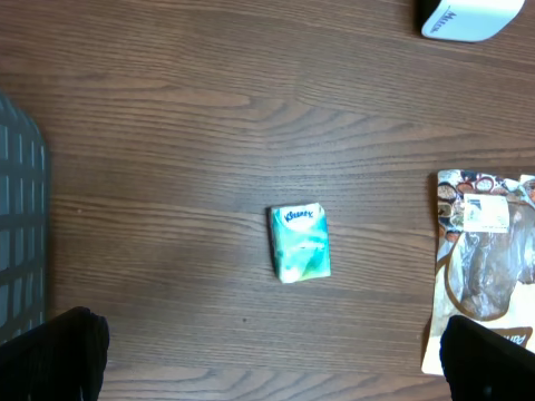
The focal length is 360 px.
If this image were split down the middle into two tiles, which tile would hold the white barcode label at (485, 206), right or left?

Right.

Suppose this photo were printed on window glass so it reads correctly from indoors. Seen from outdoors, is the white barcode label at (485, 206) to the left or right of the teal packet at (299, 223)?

Left.

